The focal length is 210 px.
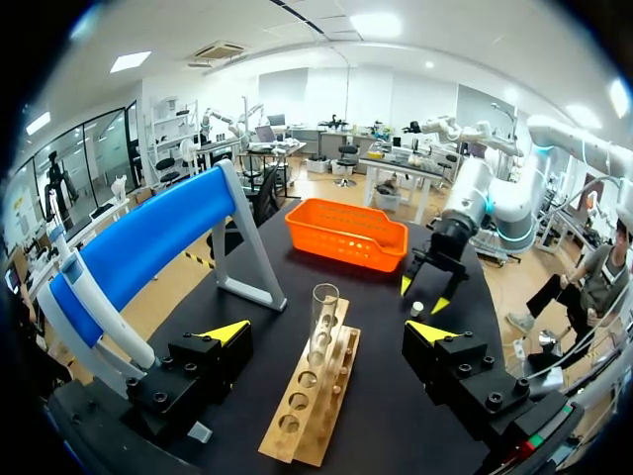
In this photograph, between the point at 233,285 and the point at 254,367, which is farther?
the point at 233,285

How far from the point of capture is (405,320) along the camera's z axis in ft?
1.227

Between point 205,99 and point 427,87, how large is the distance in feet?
17.206

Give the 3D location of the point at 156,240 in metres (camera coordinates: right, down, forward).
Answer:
(-0.172, -0.007, 0.162)

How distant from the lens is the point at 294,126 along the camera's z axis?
15.732ft

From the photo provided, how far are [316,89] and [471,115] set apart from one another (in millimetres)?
3855

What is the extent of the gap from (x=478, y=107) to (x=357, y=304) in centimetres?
551.5

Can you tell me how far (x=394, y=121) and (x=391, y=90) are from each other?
79.0 cm

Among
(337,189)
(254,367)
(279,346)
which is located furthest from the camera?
(337,189)

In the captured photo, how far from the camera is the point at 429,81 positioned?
319.3 cm

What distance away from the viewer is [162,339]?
0.287m

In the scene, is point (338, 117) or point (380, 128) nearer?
point (380, 128)

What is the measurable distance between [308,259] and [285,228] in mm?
166

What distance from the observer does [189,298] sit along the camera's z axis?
0.382 m

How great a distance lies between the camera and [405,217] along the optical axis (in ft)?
8.054

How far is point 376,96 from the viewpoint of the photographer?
12.680ft

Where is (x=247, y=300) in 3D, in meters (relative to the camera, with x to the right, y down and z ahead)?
(-0.159, 0.107, 0.398)

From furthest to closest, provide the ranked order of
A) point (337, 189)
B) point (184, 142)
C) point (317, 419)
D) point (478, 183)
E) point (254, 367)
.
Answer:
1. point (337, 189)
2. point (184, 142)
3. point (478, 183)
4. point (254, 367)
5. point (317, 419)

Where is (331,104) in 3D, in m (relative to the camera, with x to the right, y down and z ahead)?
(0.150, -3.576, 4.364)

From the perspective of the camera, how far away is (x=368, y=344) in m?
0.332

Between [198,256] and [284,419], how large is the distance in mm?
1882

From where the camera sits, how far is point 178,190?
0.185m

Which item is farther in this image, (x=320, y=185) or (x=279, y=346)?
(x=320, y=185)
